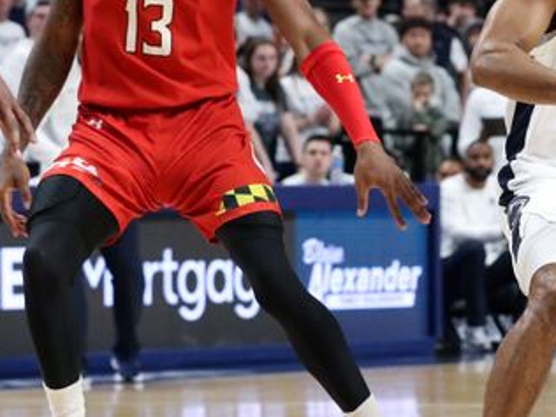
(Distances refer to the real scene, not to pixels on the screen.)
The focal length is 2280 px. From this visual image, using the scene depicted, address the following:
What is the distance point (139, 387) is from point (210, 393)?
0.56 metres

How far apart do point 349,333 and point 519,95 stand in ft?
28.0

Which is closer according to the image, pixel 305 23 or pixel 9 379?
pixel 305 23

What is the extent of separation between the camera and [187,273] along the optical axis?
13.9m

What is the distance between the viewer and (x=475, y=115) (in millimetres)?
15655

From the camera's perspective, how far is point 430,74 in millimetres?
15996

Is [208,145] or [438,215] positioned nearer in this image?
[208,145]

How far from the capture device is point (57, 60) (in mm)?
6892

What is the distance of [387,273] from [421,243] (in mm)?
367

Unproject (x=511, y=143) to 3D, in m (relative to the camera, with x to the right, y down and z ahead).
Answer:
(0.71, -0.20, 6.92)

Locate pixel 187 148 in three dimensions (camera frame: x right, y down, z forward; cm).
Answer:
(-27, -18, 672)

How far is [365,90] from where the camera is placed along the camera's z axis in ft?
52.3

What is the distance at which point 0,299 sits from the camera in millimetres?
13106

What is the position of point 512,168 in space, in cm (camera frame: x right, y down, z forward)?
(70, -12, 682)

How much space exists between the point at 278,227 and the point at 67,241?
644mm

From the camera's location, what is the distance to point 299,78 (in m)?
15.5

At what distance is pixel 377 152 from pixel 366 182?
100 mm

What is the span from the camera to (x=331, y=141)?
15.0 metres

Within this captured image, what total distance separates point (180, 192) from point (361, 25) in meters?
9.69

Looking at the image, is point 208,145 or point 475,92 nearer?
point 208,145

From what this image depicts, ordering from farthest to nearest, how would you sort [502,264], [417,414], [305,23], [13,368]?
[502,264] > [13,368] > [417,414] > [305,23]

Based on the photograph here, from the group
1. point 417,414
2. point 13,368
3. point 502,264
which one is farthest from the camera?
point 502,264

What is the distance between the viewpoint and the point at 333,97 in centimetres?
650
